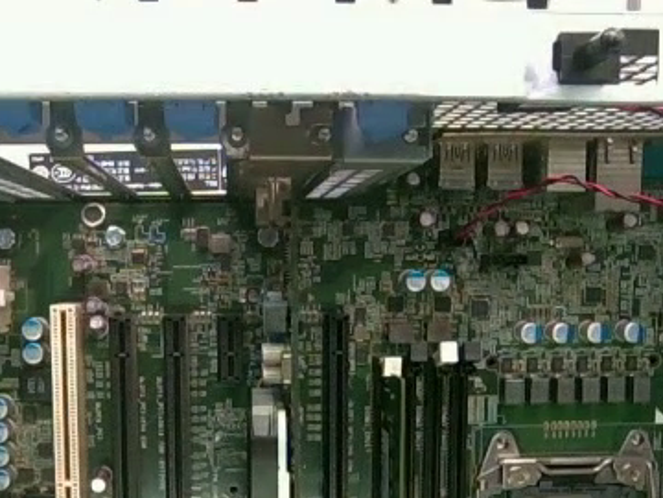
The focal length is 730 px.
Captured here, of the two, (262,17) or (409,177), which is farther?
(409,177)

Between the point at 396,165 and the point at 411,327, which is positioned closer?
the point at 396,165

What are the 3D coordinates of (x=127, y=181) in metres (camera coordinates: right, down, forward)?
(-0.063, -0.021, 0.223)

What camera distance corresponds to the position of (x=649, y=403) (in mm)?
300

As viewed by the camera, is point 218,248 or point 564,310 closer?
point 218,248

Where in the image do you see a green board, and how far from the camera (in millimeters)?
(558, 272), 296 millimeters

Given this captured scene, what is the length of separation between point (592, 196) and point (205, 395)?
0.522 ft

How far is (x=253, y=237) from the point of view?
0.918 feet

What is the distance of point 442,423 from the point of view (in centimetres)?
28.6

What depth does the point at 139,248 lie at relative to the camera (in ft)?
0.898

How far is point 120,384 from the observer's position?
0.870ft

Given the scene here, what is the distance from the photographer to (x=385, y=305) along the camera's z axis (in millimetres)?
286

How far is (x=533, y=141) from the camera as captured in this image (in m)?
0.272

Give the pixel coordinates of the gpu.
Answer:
(267,474)

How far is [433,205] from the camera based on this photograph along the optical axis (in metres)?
0.288

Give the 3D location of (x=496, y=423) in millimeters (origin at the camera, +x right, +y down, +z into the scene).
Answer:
(65, 70, 291)

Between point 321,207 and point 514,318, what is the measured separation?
0.289 ft

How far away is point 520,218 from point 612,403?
0.274ft

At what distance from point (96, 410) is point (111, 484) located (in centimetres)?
3.0
